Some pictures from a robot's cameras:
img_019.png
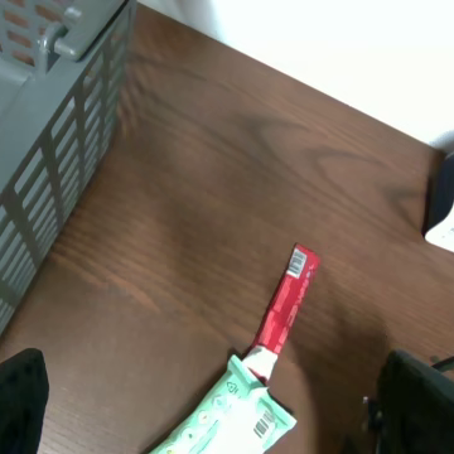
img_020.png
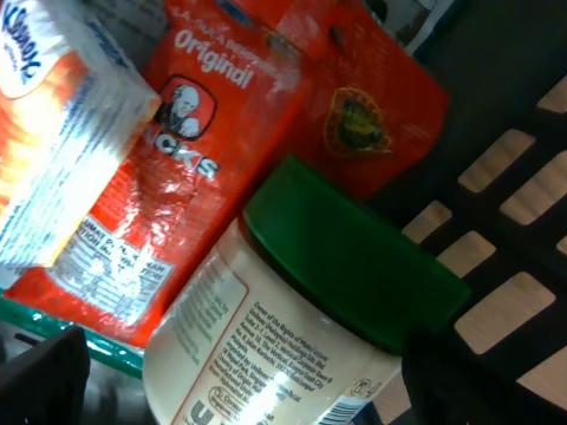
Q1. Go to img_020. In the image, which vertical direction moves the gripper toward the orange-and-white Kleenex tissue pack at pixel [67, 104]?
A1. Up

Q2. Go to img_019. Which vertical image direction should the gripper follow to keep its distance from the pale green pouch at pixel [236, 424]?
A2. Up

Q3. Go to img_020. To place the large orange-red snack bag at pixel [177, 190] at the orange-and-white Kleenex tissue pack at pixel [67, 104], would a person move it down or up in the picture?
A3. Up

